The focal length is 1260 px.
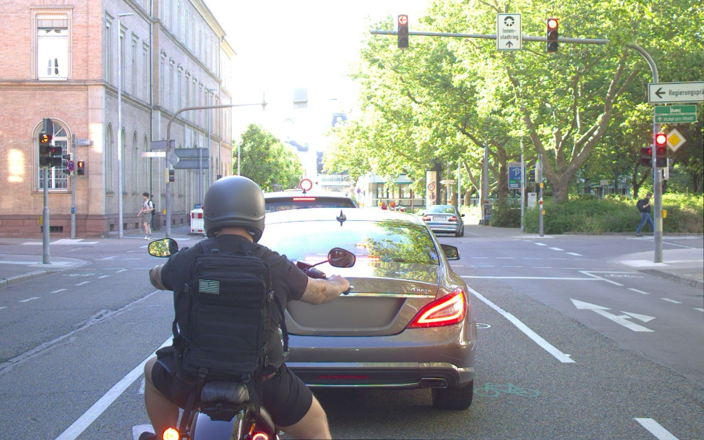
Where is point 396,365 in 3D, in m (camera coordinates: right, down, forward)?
(0.29, 0.93, 7.84)

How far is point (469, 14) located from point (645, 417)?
44.9 metres

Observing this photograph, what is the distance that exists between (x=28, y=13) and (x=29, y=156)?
544 cm

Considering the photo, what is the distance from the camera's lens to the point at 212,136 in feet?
260

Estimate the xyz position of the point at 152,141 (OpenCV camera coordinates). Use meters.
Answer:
(-9.02, -3.35, 57.39)

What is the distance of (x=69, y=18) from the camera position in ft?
159

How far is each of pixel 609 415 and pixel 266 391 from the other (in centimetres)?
480

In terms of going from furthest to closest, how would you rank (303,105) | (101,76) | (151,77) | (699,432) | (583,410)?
1. (151,77)
2. (303,105)
3. (101,76)
4. (583,410)
5. (699,432)

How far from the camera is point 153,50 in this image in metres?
58.1

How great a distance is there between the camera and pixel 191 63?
225 ft

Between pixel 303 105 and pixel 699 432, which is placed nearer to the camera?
pixel 699 432

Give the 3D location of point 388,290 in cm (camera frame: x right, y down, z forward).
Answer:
(25, 47, 797)

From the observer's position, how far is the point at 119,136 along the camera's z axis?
166 ft

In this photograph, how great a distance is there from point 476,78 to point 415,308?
5338cm

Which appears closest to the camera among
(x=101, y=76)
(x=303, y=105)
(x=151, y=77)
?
(x=101, y=76)

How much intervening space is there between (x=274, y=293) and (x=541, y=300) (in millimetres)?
14732

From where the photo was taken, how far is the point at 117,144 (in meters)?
49.0

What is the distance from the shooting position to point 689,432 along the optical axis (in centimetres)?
840

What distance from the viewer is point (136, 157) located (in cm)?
5386

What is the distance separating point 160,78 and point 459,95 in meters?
18.4

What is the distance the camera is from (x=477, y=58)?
58871 millimetres

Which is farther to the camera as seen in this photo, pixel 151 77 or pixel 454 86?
pixel 454 86

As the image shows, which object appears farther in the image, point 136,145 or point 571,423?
point 136,145
